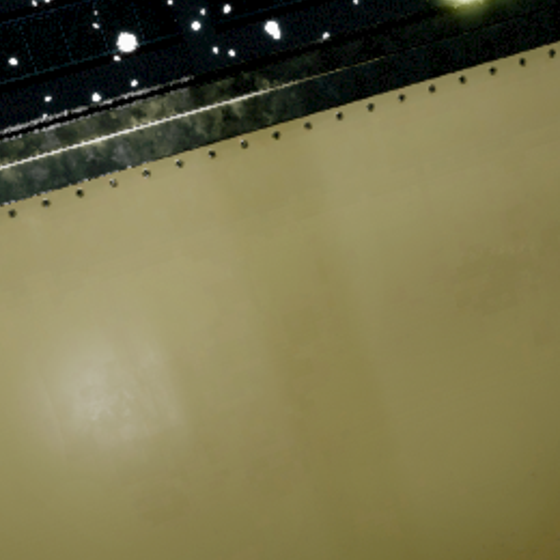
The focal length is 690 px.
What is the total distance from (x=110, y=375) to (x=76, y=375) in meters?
0.12

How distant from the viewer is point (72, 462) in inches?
97.6

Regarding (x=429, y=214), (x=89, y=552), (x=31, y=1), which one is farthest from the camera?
(x=31, y=1)

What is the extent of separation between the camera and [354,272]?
2658 mm

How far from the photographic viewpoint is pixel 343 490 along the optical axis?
262 cm

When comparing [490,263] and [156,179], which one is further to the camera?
[490,263]

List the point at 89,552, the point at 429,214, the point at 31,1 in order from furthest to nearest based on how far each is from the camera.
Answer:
1. the point at 31,1
2. the point at 429,214
3. the point at 89,552

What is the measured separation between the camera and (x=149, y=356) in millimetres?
2536

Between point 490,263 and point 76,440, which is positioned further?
point 490,263

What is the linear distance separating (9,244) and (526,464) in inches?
84.7

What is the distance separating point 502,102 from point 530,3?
1.23 ft

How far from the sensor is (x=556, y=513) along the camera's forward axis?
275 centimetres

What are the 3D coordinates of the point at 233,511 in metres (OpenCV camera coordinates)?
(-0.18, 0.90, 2.56)

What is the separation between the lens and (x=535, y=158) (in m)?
2.78

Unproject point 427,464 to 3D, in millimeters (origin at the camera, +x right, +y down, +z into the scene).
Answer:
(596, 743, 2675)

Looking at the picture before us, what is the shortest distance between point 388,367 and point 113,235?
3.70ft

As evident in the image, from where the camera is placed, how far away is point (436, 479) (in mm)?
2678

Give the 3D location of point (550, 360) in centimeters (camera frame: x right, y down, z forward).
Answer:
(109, 34, 276)

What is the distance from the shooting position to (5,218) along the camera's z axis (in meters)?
2.49

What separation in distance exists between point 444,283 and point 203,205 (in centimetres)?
95

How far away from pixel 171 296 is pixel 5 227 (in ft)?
1.98

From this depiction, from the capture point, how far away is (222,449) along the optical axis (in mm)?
2561

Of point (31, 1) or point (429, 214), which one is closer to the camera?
point (429, 214)
